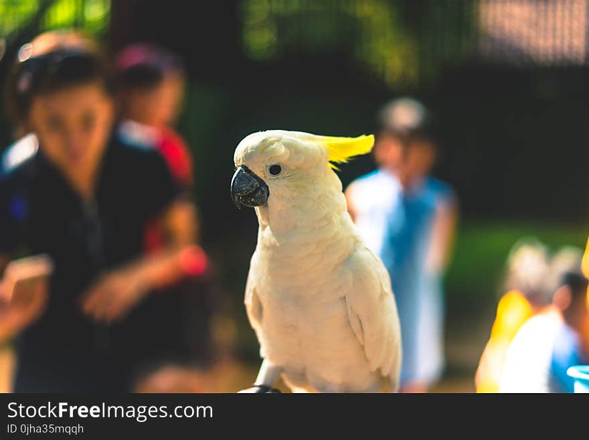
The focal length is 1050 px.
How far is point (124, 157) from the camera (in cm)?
181.1
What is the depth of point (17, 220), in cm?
172.0
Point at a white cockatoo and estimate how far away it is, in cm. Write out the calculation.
Position in the image: (313, 270)
Edges: (279, 130), (343, 391)
Apparent span = √((343 − 279)² + (391 − 130)²) = 269 px
Actual span ≈ 31.4 cm
Distance from the camera = focal length × actual span / apparent span = 1050 × 31.4 / 269 = 122.6 cm
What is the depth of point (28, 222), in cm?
175.9
